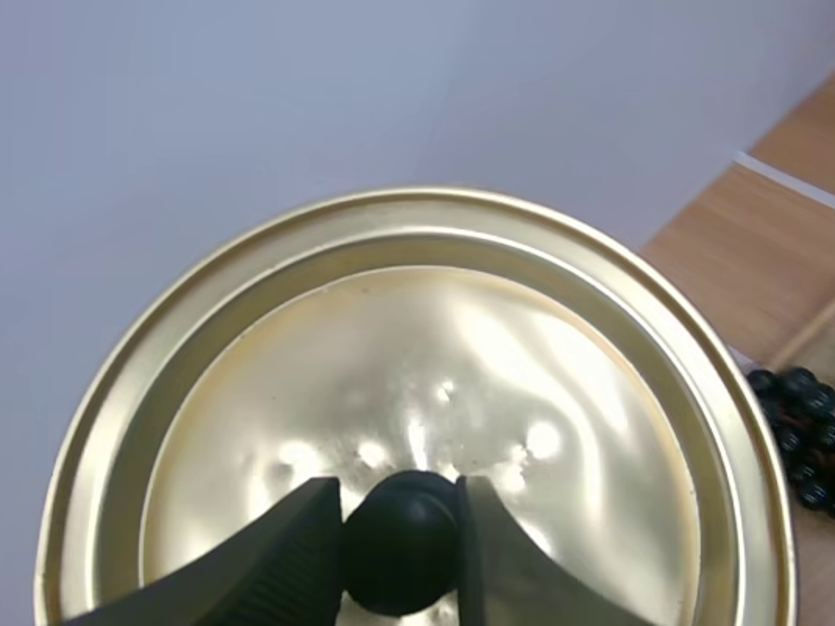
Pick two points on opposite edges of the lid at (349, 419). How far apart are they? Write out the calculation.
True span: about 15.9 cm
Endpoints: (92, 385), (781, 478)
Span in the image = sqrt((781 - 92)^2 + (478 - 385)^2) = 695 px
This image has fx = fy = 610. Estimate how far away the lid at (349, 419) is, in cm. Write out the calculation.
Distance = focal length * true span / span in the image = 610 * 15.9 / 695 = 14.0 cm
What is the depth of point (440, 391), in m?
0.151
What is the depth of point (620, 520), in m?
0.143
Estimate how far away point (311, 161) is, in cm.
27.0
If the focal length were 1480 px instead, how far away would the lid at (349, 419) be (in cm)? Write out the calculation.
Distance = focal length * true span / span in the image = 1480 * 15.9 / 695 = 33.9 cm
